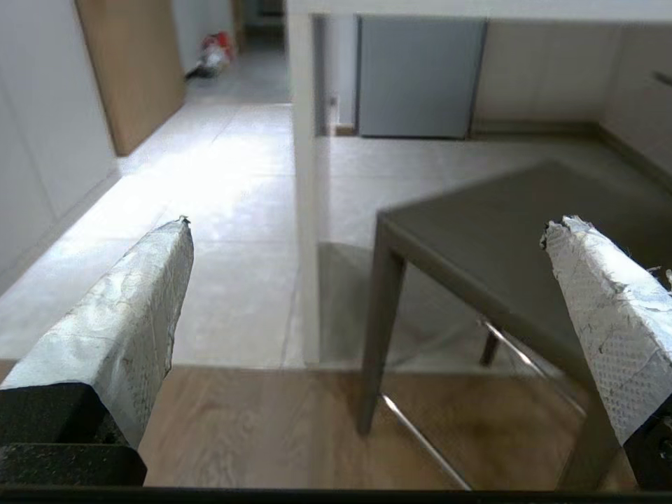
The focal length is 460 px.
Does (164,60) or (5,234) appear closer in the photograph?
(5,234)

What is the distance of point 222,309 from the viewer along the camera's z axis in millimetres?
1333

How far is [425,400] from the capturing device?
107.7cm

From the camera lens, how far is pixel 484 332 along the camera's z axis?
1.268 meters

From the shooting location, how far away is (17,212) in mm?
1431

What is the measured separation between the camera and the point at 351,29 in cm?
227.5

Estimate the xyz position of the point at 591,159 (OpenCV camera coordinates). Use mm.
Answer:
(1286, -463, 2303)

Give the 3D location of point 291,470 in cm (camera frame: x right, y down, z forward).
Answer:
(-9.2, 44.7, 92.4)

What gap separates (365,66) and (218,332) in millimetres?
1664

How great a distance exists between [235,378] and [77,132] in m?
1.250

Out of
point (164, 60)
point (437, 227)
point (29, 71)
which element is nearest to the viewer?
point (437, 227)

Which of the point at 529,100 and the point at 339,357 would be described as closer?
the point at 339,357

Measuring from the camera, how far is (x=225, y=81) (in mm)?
3528

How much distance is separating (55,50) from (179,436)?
4.760 ft

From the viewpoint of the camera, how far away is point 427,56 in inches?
90.38

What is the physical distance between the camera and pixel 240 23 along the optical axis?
4495 millimetres

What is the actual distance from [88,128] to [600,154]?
7.934 feet

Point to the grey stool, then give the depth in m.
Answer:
[512,230], 0.645 m
